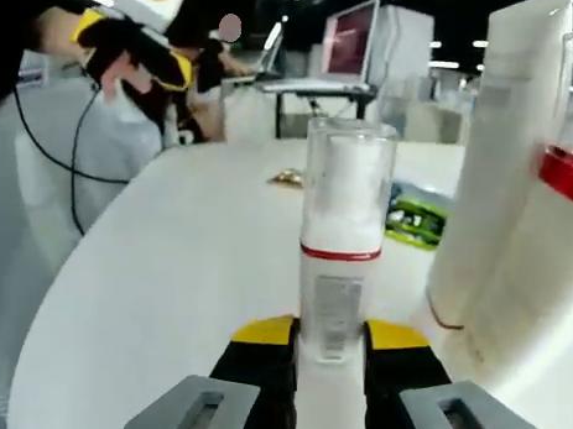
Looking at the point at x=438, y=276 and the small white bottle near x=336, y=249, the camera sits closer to the small white bottle near x=336, y=249.
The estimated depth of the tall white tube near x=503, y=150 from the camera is 68 millimeters.
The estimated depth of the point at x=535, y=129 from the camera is 53 millimeters.
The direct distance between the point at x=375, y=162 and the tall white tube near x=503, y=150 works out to 52 millimeters.
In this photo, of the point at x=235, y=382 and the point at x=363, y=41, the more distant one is the point at x=363, y=41.
